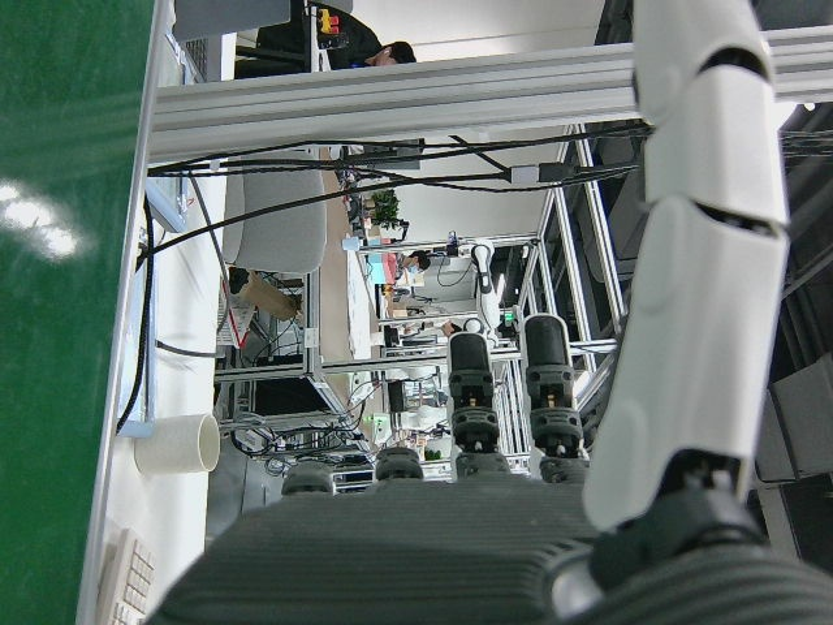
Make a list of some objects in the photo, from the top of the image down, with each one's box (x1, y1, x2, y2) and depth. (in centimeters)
white cardboard tube: [134, 414, 220, 474], 84.7 cm
white keyboard: [98, 529, 155, 625], 74.6 cm

